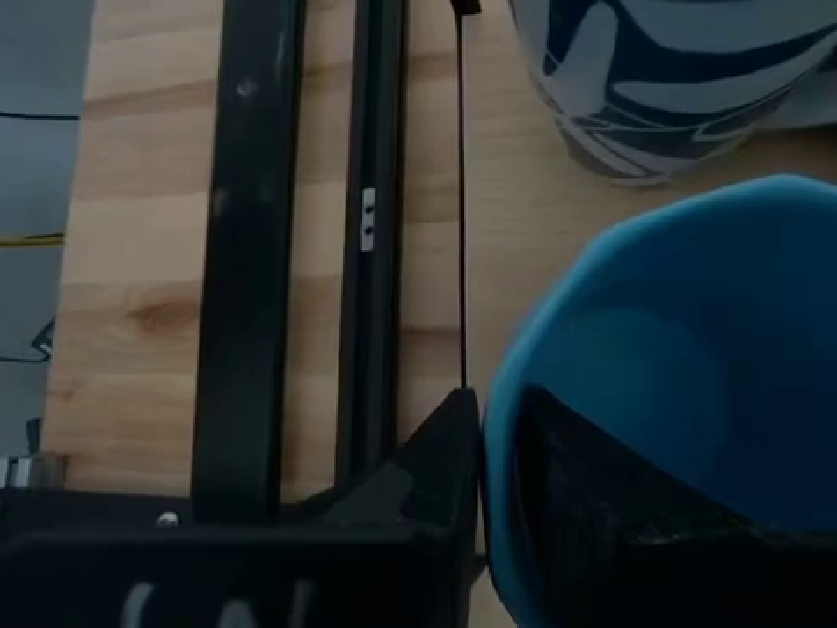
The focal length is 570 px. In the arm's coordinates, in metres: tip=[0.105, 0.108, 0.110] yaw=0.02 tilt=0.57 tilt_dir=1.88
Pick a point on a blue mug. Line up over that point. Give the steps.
Blue mug: pixel (746, 382)
Going straight down, the gripper lands at: (532, 422)
Offset right in the image ~ 0.057 m
Offset up in the image ~ 0.010 m
Image right, in the arm's axes = (cos(yaw), sin(yaw)) = (cos(0.02), sin(0.02)) = (1.000, 0.020)
Image up, in the arm's axes = (-sin(yaw), cos(yaw)) = (-0.020, 1.000)
Move = offset right * image right + offset up * image up = 0.057 * (1.000, 0.020) + 0.010 * (-0.020, 1.000) = (0.057, 0.011) m
New position = tip + move = (0.105, 0.108) + (0.057, 0.011) = (0.162, 0.119) m
Length of the move = sqrt(0.057**2 + 0.011**2) = 0.058 m
Lined up to begin with (within 0.02 m)? 0.058 >= 0.02, so no
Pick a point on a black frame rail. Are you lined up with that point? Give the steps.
Black frame rail: pixel (245, 259)
Going straight down, the gripper lands at: (532, 422)
Offset right in the image ~ -0.125 m
Offset up in the image ~ 0.072 m
Image right, in the arm's axes = (cos(yaw), sin(yaw)) = (cos(0.02), sin(0.02)) = (1.000, 0.020)
Image up, in the arm's axes = (-sin(yaw), cos(yaw)) = (-0.020, 1.000)
Move = offset right * image right + offset up * image up = -0.125 * (1.000, 0.020) + 0.072 * (-0.020, 1.000) = (-0.126, 0.069) m
New position = tip + move = (0.105, 0.108) + (-0.126, 0.069) = (-0.021, 0.177) m
Length of the move = sqrt((-0.126)**2 + 0.069**2) = 0.144 m
Lined up (within 0.02 m)? 0.144 >= 0.02, so no
